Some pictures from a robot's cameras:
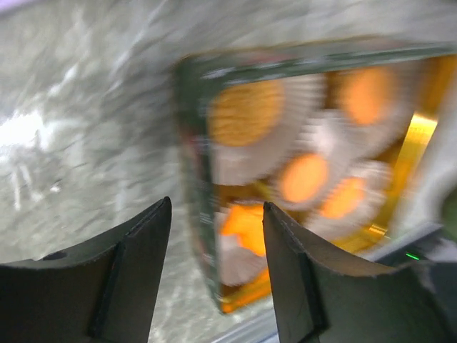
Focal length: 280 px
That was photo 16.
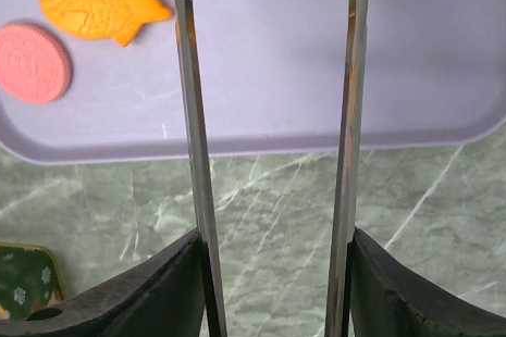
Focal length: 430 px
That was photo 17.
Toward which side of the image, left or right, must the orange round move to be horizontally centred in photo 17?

right

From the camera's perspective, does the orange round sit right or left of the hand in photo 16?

right

